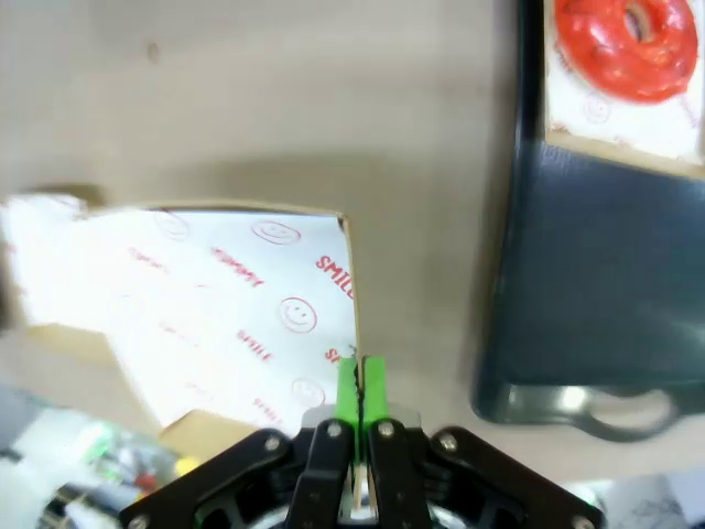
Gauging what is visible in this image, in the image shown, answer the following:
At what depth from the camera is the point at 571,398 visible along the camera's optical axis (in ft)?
0.850

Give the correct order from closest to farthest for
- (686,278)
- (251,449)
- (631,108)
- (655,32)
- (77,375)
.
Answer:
(251,449), (655,32), (631,108), (686,278), (77,375)

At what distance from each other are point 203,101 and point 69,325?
10.16 inches

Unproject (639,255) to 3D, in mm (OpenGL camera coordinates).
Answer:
(184, 12, -216)

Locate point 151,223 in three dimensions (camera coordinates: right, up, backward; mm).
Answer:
(-83, 20, -145)

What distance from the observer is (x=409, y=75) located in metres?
0.200

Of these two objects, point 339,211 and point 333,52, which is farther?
point 339,211

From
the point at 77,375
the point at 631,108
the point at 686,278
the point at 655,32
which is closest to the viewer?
the point at 655,32

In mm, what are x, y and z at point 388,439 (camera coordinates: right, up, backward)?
(8, -42, -96)

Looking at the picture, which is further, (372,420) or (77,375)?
(77,375)

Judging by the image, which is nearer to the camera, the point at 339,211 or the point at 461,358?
the point at 339,211

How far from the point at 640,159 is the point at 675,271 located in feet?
0.345

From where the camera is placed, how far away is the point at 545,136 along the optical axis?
173mm

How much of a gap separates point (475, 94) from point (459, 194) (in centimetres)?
5.8

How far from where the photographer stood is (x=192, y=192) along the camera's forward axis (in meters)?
0.246

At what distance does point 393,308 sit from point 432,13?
7.12 inches

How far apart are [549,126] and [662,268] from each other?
0.439 ft

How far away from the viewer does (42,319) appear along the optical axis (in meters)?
0.304

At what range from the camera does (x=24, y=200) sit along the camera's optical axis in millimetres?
248

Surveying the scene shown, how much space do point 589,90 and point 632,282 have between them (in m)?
0.129

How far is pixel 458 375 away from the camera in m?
0.272

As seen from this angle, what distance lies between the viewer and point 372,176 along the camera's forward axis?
0.745ft

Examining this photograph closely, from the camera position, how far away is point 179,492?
0.075 m
